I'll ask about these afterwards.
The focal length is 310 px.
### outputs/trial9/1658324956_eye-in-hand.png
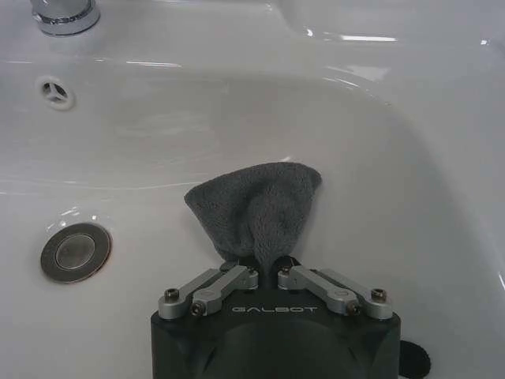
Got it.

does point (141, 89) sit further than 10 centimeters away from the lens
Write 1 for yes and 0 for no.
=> 1
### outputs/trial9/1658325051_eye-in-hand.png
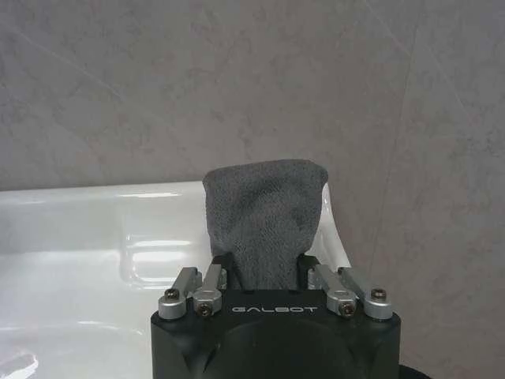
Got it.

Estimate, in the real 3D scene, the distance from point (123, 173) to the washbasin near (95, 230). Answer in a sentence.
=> Taking depth into account, point (123, 173) and the washbasin near (95, 230) are 6.8 centimeters apart.
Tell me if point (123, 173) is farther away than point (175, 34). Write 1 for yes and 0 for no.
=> 1
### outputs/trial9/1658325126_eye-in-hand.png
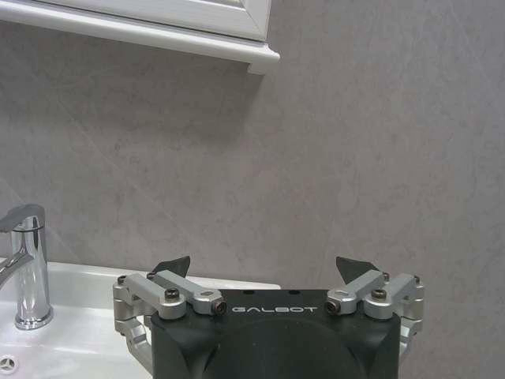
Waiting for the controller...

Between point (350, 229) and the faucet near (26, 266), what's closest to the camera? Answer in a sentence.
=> Out of point (350, 229) and the faucet near (26, 266), closest to the camera is the faucet near (26, 266).
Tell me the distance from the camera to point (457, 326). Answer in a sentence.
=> From where the picture was taken, point (457, 326) is about 64.6 centimeters away.
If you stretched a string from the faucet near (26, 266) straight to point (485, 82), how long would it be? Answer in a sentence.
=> The distance of the faucet near (26, 266) from point (485, 82) is about 79.3 centimeters.
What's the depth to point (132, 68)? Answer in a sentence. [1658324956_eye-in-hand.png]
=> The distance from the camera to point (132, 68) is 23.1 centimeters.
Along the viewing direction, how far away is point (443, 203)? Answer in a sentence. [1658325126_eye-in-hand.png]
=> Point (443, 203) has a depth from the camera of 57.4 centimeters.
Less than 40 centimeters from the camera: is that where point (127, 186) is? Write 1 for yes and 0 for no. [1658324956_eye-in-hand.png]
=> 1
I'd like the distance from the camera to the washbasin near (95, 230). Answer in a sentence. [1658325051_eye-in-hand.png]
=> The washbasin near (95, 230) is at a depth of 33.0 centimeters.
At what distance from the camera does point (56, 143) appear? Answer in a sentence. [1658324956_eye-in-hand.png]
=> From the look of it, point (56, 143) is 27.4 centimeters from the camera.
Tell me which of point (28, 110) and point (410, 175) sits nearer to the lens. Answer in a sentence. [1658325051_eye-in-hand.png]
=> Out of point (28, 110) and point (410, 175), closest to the camera is point (28, 110).
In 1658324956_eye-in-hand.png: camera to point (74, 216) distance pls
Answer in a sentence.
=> Point (74, 216) is at a depth of 29.2 centimeters.
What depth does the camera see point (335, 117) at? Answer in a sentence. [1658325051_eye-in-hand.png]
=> The estimated depth of point (335, 117) from the camera is 30.9 centimeters.
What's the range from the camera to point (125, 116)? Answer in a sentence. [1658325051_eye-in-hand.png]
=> Measured from the camera, point (125, 116) is 29.9 centimeters away.
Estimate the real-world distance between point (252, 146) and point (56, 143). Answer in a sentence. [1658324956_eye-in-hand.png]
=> Measured in 3D, the distance from point (252, 146) to point (56, 143) is 17.7 centimeters.
